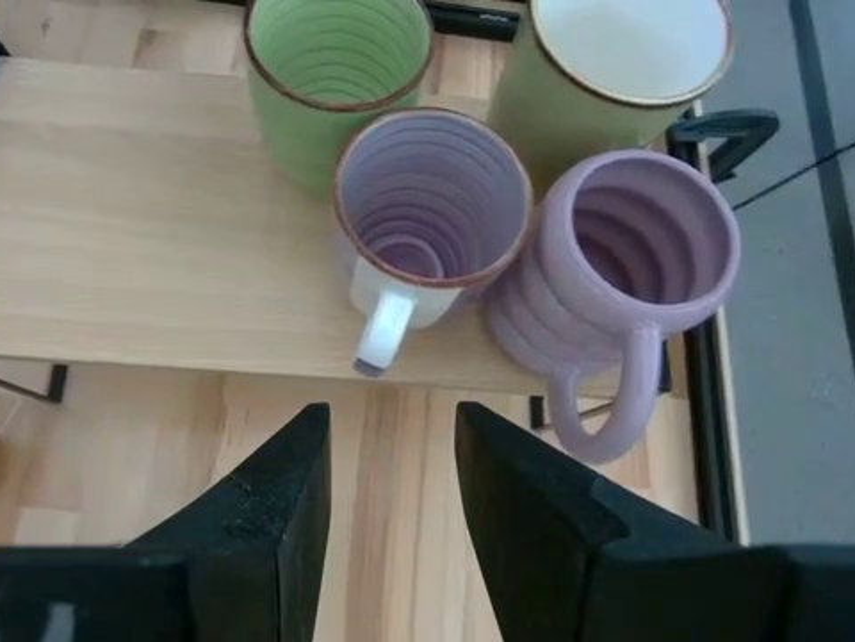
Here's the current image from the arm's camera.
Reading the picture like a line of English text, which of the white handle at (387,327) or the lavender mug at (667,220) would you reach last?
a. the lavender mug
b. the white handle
a
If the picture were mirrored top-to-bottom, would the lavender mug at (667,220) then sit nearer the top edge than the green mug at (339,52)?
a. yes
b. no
a
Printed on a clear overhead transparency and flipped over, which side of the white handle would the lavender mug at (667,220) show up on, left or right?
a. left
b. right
a
